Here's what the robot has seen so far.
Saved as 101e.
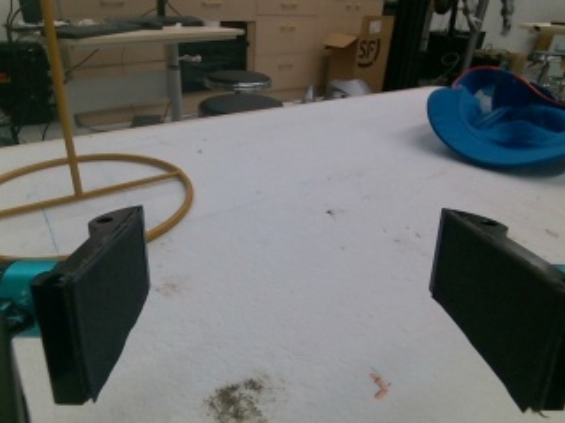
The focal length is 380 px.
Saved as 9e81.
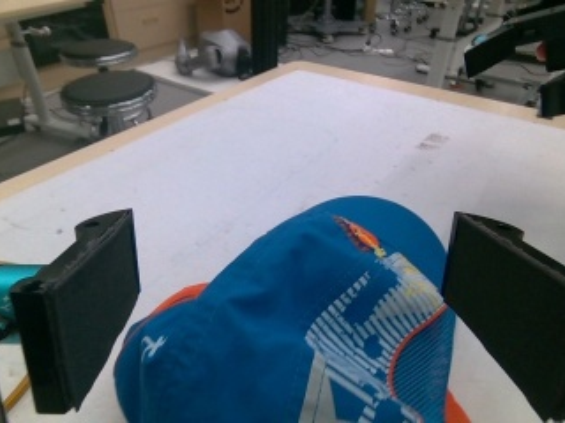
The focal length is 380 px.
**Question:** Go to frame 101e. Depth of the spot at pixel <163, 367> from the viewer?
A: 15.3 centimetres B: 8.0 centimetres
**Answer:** A

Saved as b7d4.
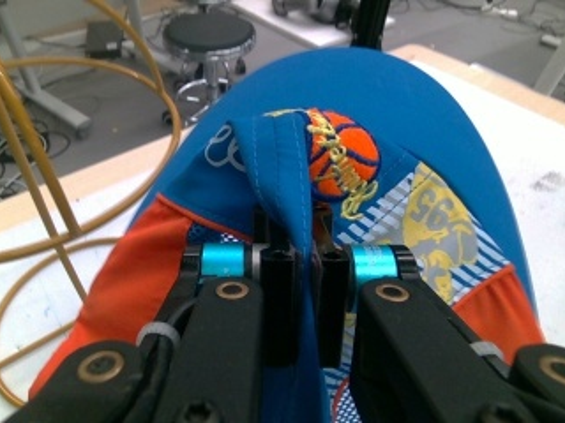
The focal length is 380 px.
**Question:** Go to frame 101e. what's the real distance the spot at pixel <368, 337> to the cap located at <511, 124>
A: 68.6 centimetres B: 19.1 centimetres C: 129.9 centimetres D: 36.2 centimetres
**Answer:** D

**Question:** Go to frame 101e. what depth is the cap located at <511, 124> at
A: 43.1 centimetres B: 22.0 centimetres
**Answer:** A

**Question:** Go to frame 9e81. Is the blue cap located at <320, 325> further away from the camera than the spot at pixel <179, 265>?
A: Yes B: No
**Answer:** B

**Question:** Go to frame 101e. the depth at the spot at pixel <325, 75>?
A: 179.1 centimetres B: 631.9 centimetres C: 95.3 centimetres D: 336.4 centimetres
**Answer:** D

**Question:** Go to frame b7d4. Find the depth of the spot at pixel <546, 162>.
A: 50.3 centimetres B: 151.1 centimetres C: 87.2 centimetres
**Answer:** A

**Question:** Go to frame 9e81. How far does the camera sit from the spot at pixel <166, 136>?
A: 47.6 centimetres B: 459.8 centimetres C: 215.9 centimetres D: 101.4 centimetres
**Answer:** A

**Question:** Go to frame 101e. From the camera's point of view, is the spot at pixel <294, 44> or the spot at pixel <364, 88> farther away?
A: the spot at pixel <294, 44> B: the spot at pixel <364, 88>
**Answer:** A

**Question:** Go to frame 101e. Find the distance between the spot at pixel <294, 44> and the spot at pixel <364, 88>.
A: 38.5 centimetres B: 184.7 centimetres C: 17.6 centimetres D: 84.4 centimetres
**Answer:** D

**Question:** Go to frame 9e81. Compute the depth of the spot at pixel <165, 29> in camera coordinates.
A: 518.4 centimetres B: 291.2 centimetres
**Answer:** B

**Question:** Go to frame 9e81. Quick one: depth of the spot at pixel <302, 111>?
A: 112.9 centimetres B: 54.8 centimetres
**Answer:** B

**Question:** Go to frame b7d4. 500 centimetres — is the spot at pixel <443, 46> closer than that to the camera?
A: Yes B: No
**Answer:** A

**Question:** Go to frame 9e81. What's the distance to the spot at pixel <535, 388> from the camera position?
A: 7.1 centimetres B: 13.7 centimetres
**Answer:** A

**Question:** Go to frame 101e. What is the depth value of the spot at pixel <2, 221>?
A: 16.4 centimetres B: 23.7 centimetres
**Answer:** B

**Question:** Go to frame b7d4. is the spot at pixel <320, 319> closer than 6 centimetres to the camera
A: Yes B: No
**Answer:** B

